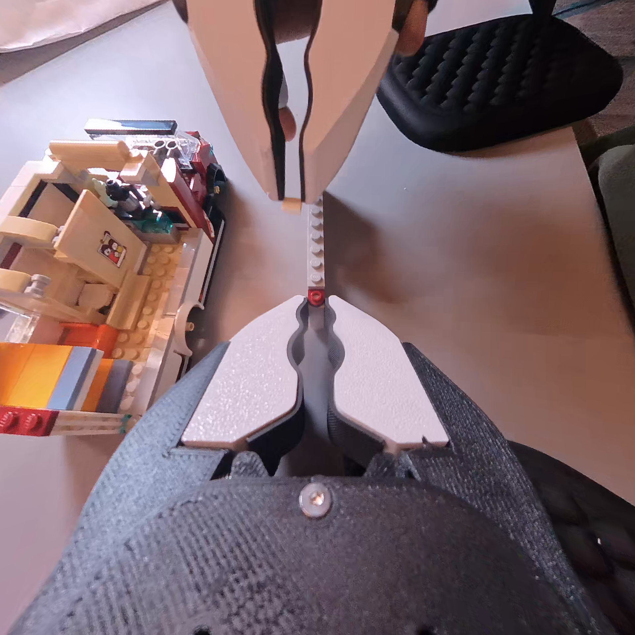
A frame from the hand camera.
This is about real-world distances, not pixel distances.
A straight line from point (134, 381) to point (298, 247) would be 120 mm long.
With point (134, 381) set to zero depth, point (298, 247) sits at 54 mm.
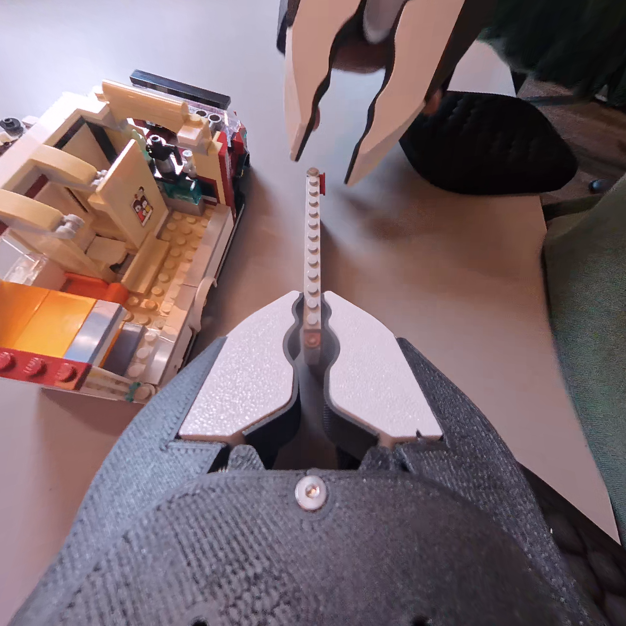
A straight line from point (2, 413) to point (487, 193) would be 357 mm long.
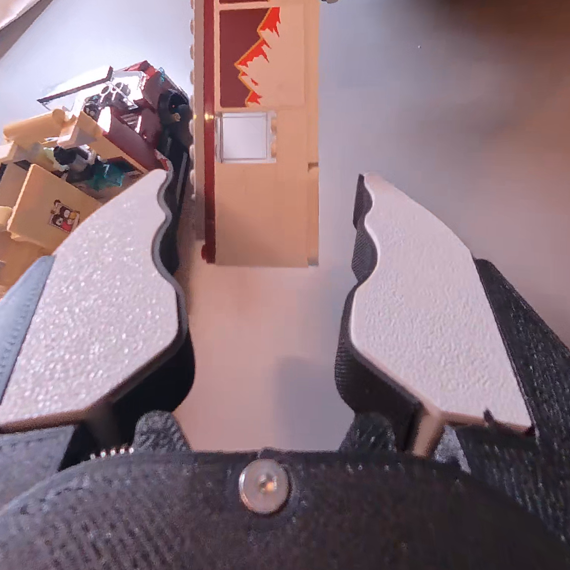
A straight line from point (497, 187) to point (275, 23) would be 103 mm long.
